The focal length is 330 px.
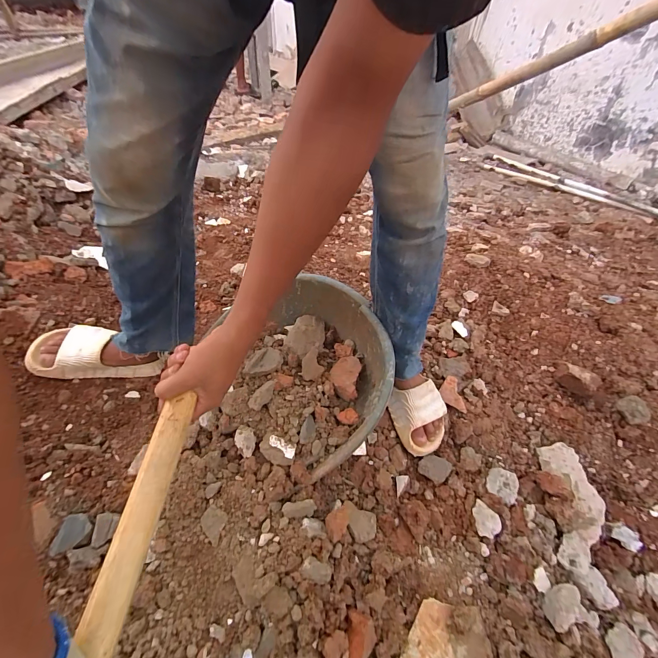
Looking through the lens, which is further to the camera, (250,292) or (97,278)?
(97,278)

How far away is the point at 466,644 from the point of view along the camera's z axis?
52.1 cm

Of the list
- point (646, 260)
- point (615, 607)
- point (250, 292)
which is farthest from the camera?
point (646, 260)

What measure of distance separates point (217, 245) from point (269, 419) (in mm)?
779

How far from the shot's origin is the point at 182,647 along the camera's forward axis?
1.582 feet

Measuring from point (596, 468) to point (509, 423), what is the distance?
9.46 inches

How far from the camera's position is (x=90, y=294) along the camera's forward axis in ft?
2.86

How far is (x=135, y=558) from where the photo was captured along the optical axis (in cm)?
29.4

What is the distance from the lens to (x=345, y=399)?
0.70 metres

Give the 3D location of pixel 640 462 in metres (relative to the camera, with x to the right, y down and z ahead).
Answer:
(0.778, 0.334, 0.813)

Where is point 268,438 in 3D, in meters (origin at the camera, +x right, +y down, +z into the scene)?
(-0.117, 0.211, 0.627)

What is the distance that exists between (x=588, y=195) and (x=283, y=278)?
7.923ft

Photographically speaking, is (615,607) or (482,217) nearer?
(615,607)

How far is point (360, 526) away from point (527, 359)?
0.69 m

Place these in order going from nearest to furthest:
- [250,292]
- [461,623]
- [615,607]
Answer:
1. [250,292]
2. [461,623]
3. [615,607]

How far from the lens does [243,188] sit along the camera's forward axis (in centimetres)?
161.8

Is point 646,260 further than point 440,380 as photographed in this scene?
Yes

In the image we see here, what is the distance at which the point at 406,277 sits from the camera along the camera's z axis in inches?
22.73

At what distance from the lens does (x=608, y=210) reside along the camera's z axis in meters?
1.80

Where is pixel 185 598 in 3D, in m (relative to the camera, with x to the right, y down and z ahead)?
(-0.229, 0.429, 0.518)

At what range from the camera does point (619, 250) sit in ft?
4.87

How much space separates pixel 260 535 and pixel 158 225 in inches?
22.22

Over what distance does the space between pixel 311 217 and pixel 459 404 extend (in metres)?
0.66
